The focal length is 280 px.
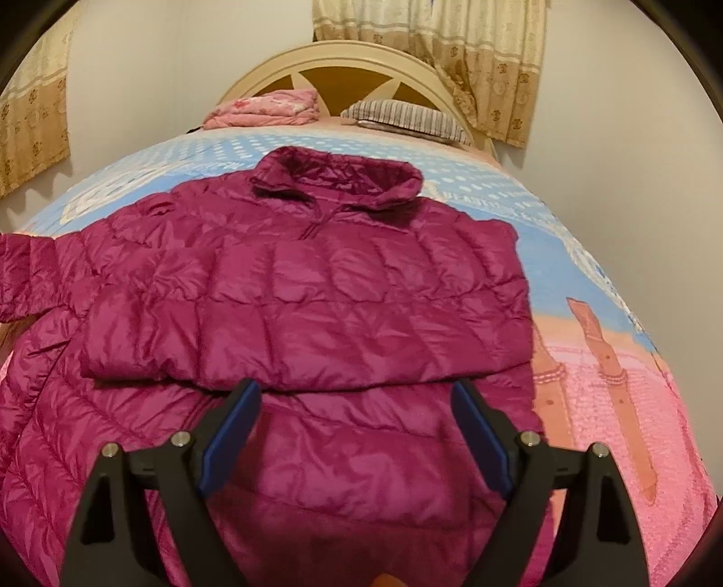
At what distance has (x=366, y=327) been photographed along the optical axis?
0.612 feet

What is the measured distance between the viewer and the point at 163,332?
0.146 metres

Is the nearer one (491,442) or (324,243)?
(491,442)

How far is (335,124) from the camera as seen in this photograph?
1.150 metres

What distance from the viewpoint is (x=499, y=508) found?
103mm

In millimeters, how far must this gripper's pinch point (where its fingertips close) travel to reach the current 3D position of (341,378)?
25

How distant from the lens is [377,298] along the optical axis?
0.688ft

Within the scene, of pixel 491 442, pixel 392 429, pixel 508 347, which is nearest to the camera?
pixel 491 442

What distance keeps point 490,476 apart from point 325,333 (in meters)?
0.125

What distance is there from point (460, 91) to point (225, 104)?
1.303 m

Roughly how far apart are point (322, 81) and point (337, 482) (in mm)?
1830

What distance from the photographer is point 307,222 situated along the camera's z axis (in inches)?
11.78

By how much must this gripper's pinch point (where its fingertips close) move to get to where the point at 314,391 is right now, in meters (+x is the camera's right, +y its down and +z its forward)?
(-0.022, 0.012, 0.021)

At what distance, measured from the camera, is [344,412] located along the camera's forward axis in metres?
0.144

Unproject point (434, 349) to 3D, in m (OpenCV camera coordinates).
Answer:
(0.055, 0.029, 0.178)

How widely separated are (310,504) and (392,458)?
48 mm

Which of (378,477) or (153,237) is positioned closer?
(378,477)

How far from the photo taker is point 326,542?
90 mm

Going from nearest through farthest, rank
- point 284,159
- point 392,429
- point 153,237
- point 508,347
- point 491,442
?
point 491,442 < point 392,429 < point 508,347 < point 153,237 < point 284,159

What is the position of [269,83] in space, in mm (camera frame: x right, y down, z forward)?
(-520, -1411, 1262)

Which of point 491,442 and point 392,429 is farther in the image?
point 392,429

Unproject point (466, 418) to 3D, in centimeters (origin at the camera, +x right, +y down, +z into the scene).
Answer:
(4.5, 4.4, 9.6)

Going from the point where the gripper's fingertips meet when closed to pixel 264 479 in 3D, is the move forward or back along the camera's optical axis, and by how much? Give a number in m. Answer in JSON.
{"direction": "back", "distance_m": 0.021}

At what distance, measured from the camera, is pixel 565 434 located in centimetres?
14.8

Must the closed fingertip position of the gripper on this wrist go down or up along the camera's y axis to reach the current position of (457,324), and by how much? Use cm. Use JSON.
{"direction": "up", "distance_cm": 2.3}

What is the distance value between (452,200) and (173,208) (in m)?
0.446

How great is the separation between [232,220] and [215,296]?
0.115 metres
